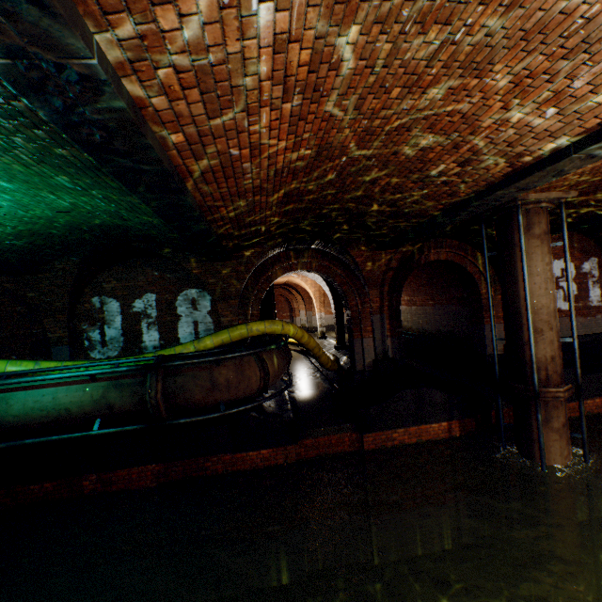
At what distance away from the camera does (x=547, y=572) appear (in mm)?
6781

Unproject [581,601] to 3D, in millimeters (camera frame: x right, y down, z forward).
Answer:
(6253, 6693, 6703)

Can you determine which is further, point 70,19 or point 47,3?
point 70,19

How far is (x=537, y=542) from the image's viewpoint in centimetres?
691

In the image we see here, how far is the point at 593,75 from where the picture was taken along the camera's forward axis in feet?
8.44

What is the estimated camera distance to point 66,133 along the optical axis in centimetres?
222

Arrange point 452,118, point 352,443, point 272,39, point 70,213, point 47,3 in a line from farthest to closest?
point 352,443 → point 70,213 → point 452,118 → point 272,39 → point 47,3

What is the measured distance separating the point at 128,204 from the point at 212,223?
1.35 metres

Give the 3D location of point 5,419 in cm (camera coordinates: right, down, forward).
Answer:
(-516, 208, 525)

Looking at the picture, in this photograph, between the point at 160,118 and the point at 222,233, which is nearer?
the point at 160,118

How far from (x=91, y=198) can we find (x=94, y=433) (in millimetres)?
4007

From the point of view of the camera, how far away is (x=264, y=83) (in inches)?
94.0

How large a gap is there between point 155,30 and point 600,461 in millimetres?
13770

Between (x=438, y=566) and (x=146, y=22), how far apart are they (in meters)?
11.7

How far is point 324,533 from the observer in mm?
8094

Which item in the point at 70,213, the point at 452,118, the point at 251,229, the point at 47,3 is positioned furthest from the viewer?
the point at 251,229

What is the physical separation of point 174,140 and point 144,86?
69cm

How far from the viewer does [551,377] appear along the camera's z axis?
664cm

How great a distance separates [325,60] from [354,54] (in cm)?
22

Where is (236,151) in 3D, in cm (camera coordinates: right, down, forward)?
(-70, -162, 327)

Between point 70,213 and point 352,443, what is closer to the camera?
point 70,213

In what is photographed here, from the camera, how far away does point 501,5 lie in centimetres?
203

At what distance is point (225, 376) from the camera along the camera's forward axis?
19.4 ft
